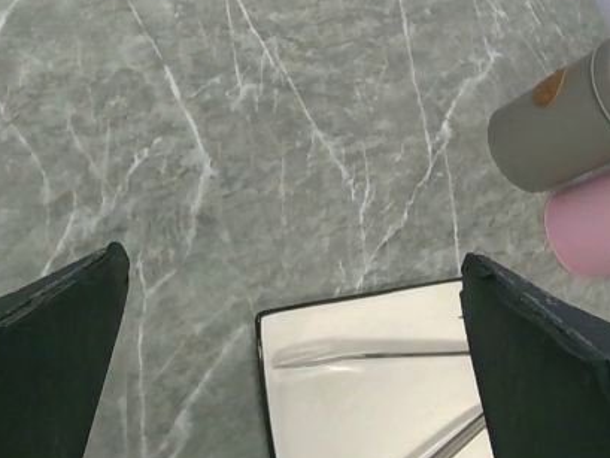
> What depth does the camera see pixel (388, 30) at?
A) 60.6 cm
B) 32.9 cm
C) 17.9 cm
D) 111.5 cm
A) 60.6 cm
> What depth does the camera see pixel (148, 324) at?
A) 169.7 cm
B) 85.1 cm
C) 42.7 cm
C) 42.7 cm
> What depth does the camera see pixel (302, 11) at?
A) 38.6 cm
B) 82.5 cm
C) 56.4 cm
C) 56.4 cm
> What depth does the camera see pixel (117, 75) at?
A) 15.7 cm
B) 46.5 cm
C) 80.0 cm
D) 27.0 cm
B) 46.5 cm
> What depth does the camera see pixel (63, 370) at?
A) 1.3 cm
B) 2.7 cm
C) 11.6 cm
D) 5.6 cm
C) 11.6 cm
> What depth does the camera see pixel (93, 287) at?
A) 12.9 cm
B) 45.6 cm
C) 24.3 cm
A) 12.9 cm
